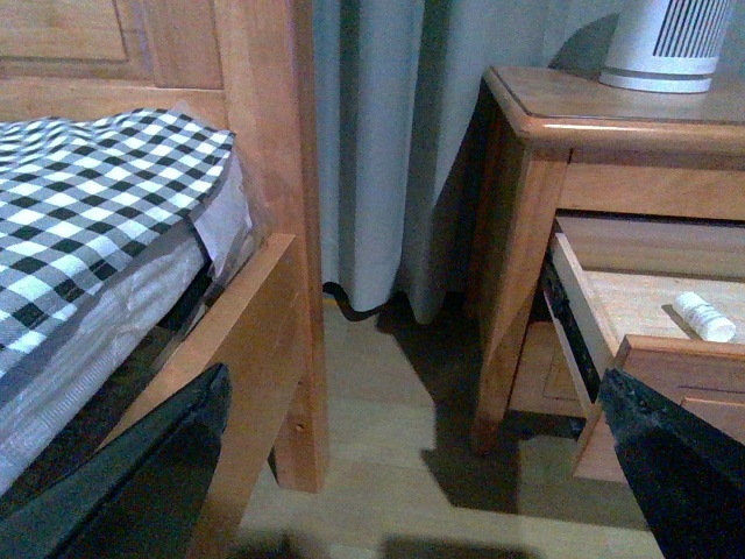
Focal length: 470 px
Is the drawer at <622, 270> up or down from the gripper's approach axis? Down
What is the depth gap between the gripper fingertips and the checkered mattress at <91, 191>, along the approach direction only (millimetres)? 172 millimetres
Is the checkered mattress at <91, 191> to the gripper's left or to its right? Left
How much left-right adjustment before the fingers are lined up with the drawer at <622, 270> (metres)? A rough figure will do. Right by 0.23 metres
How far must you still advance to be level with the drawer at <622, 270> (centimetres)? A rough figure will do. 32 centimetres
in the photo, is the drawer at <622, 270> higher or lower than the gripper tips Higher
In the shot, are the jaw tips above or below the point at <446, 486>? Above
